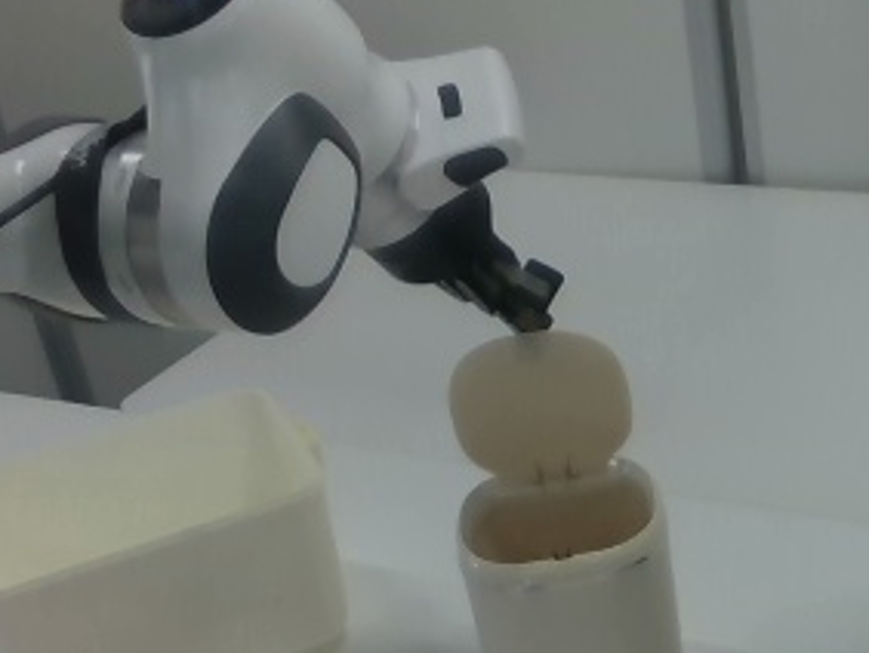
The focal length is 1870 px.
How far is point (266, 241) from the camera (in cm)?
86.2
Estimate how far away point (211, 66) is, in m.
0.85
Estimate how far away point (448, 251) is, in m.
1.03
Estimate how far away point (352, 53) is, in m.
0.91
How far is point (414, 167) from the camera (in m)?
0.96
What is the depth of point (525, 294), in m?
1.08
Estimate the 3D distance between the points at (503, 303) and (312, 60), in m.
0.25
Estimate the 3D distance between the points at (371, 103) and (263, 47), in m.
0.08
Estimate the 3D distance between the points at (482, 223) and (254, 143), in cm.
19.4
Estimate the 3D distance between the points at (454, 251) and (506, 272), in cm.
4.2
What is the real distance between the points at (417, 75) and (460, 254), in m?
0.10
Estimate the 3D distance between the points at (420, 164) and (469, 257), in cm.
8.9
